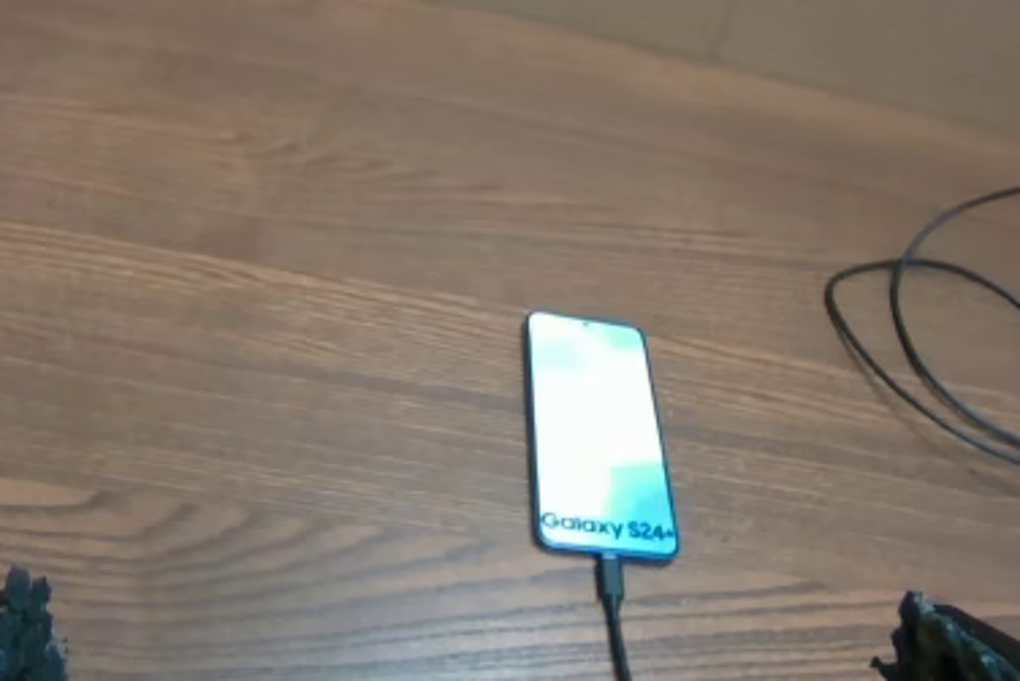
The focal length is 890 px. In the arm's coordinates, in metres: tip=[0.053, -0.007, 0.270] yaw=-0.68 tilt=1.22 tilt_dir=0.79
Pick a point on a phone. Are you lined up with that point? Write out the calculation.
Phone: pixel (598, 451)
Spot straight below the gripper: below the picture
Error right in the picture: about 0.142 m
Error up in the picture: about 0.235 m
Picture right, in the arm's axes = (cos(yaw), sin(yaw)) = (cos(-0.68), sin(-0.68)) = (0.778, -0.629)
Picture up, in the arm's axes = (-sin(yaw), cos(yaw)) = (0.629, 0.778)
Move = error right * picture right + error up * picture up = 0.142 * (0.778, -0.629) + 0.235 * (0.629, 0.778) = (0.258, 0.094) m
Goal = tip + move = (0.053, -0.007) + (0.258, 0.094) = (0.311, 0.087) m
Length of the move = sqrt(0.258^2 + 0.094^2) = 0.275 m
Lined up (within 0.02 m)? 0.275 >= 0.02, so no
